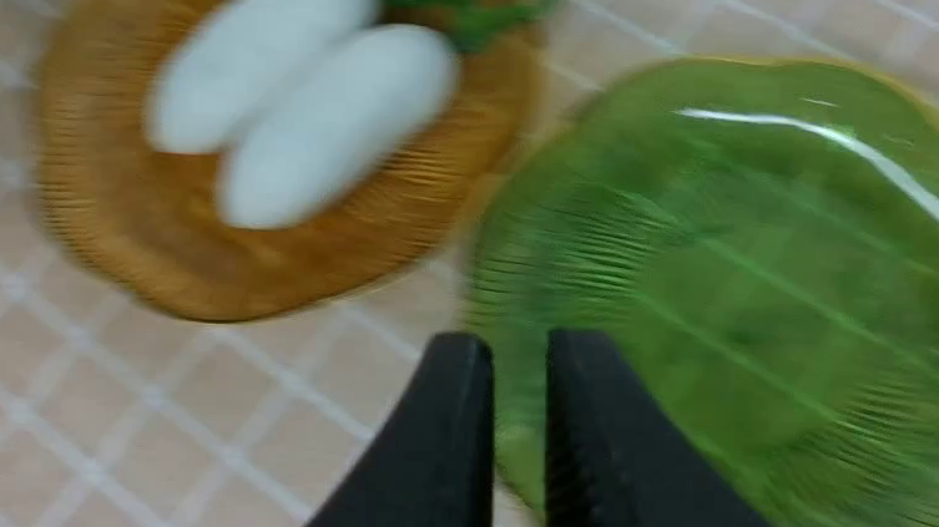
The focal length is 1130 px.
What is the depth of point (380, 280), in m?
0.451
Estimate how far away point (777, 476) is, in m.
0.404
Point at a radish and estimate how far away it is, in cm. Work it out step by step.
Position in the image: (374, 91)
Edge pixels: (222, 218), (443, 35)
Size in pixels = √((443 − 222)² + (218 − 35)²) = 287 px
True size ≈ 12.0 cm
Distance from the camera = focal length × true size / size in pixels = 1130 × 12.0 / 287 = 47.2 cm
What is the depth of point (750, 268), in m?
0.453
